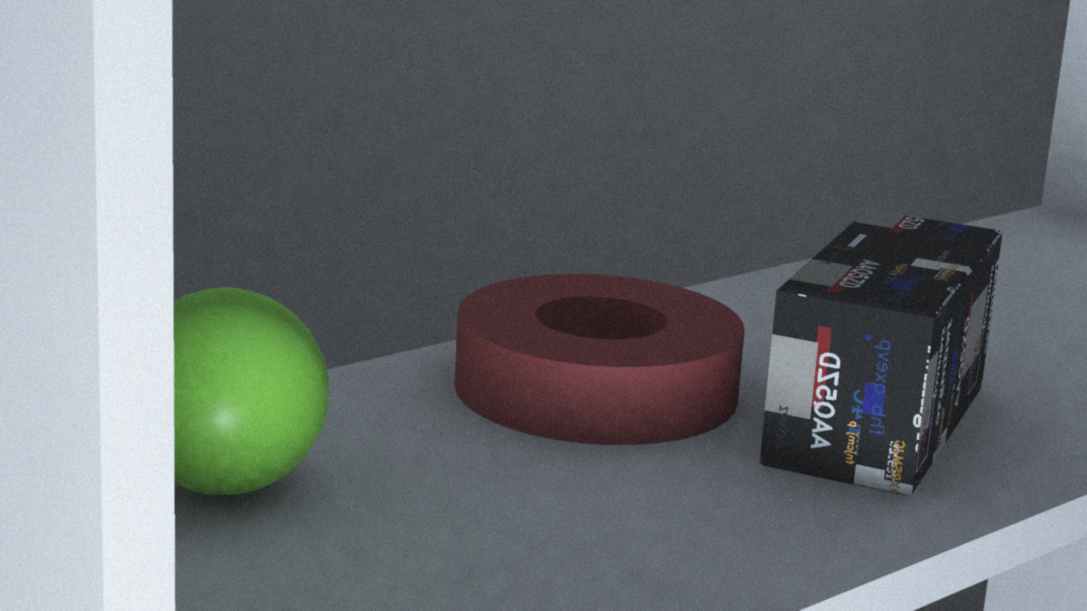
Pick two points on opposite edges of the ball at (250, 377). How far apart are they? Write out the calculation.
True size ≈ 4.0 cm
Opposite edges: (250, 292), (250, 490)
Apparent size = 490 - 292 = 198 px
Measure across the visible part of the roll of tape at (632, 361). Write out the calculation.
True size ≈ 6.7 cm
Opposite edges: (456, 350), (740, 369)
Apparent size = √((740 - 456)² + (369 - 350)²) = 285 px
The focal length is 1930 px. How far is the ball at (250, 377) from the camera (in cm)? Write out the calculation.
Depth = focal length × true size / apparent size = 1930 × 4.0 / 198 = 39.0 cm
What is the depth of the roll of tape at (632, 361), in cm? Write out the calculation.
Depth = focal length × true size / apparent size = 1930 × 6.7 / 285 = 45.4 cm
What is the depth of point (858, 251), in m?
0.45
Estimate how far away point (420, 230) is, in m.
3.35
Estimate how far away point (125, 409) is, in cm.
25.2
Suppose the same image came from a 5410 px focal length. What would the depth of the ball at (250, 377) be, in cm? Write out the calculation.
Depth = focal length × true size / apparent size = 5410 × 4.0 / 198 = 109.3 cm
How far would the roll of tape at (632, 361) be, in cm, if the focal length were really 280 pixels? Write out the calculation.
Depth = focal length × true size / apparent size = 280 × 6.7 / 285 = 6.6 cm
